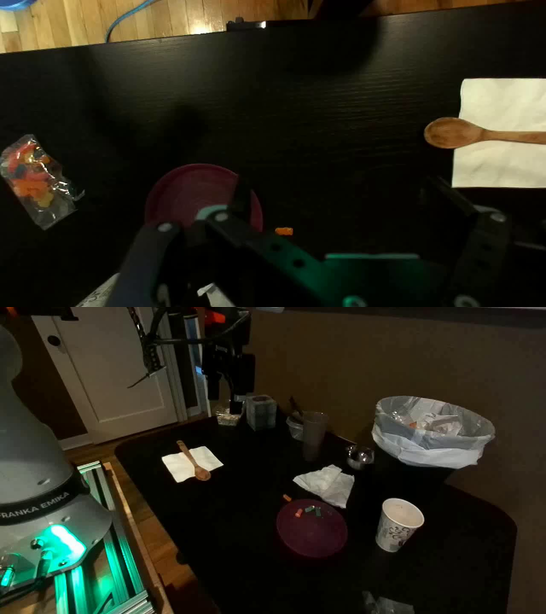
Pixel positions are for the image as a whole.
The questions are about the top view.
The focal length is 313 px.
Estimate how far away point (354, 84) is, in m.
0.465
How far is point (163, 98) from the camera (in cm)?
47.8
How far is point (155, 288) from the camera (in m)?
0.082
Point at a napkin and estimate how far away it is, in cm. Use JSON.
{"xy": [498, 170], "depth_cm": 48.1}
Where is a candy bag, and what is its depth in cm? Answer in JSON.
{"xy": [36, 184], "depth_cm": 50.6}
